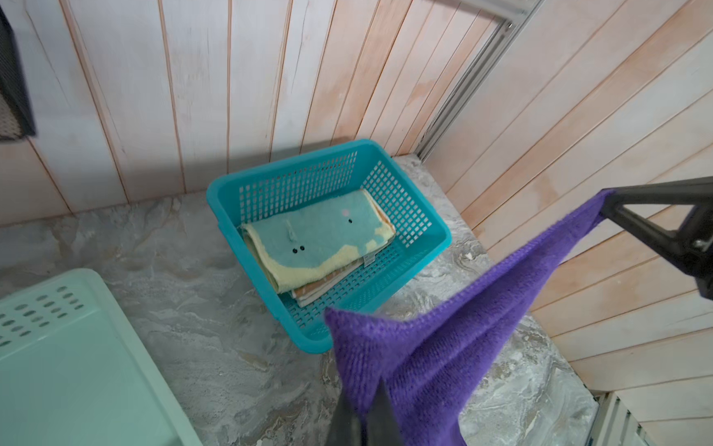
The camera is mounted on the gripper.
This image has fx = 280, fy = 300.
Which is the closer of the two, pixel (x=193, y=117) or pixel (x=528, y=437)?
Pixel (x=193, y=117).

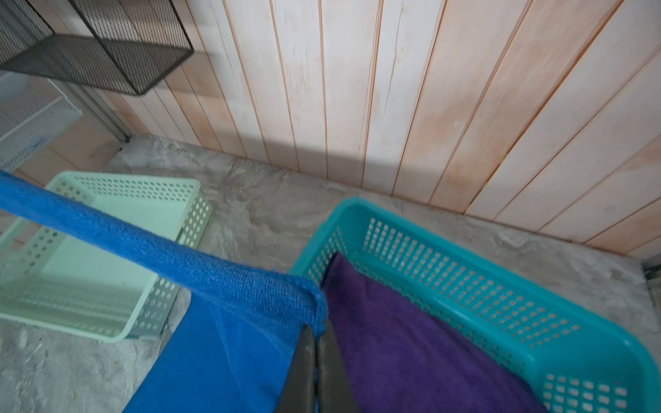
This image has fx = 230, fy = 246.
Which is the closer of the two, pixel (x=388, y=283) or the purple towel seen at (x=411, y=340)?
The purple towel seen at (x=411, y=340).

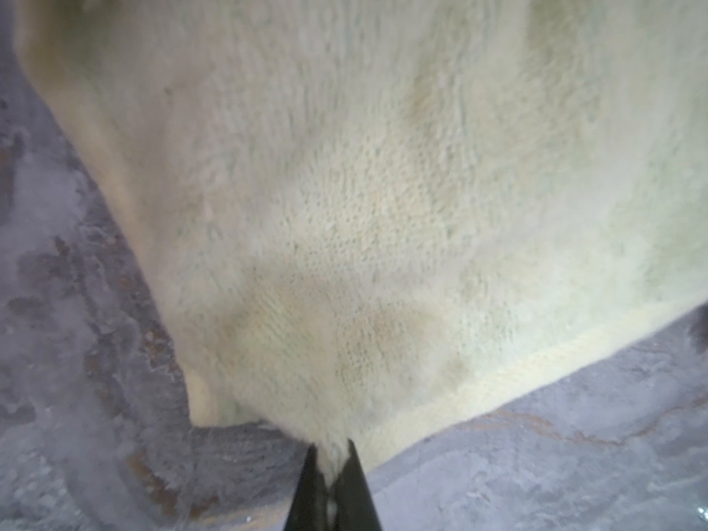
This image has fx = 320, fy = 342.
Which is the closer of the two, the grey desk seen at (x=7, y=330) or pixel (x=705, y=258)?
The grey desk seen at (x=7, y=330).

